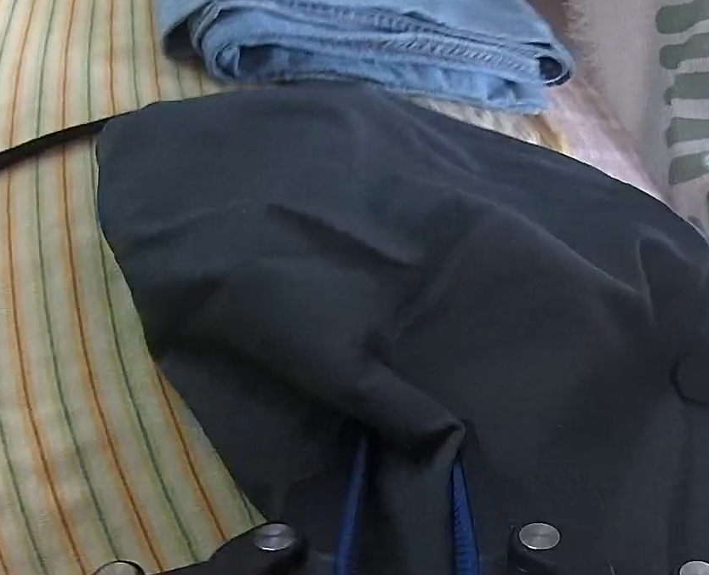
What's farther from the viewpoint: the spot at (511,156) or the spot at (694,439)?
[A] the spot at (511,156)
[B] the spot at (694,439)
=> A
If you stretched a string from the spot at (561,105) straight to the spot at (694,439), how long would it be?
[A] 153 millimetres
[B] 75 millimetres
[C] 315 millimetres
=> C
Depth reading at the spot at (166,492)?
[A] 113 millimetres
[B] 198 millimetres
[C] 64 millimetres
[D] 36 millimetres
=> A
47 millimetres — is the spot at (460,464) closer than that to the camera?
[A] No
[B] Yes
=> A
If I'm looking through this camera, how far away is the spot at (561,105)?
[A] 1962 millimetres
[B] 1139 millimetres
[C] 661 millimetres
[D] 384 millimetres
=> D
